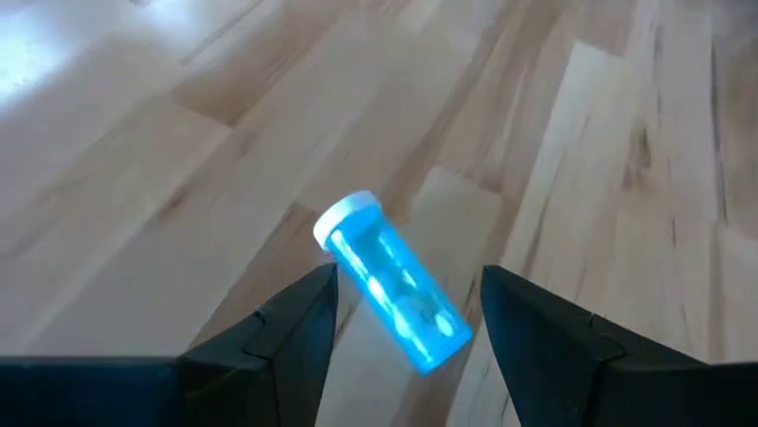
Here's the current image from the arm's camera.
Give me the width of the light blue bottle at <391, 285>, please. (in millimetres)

Close to 23 mm.

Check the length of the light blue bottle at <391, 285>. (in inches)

Looks like 2.5 in.

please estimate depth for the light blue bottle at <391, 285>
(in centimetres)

Estimated at 13.2 cm.

